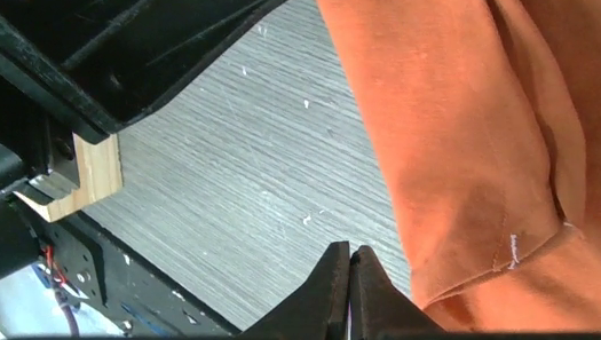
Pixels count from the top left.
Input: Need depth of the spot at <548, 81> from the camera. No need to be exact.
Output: 12 cm
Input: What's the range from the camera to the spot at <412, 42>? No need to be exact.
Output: 14 cm
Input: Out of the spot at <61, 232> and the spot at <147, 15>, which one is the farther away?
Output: the spot at <61, 232>
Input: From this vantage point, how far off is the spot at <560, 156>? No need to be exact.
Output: 12 cm
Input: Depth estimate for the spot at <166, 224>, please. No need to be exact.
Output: 32 cm
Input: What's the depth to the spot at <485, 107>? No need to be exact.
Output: 13 cm
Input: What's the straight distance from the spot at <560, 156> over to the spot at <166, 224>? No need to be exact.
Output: 25 cm
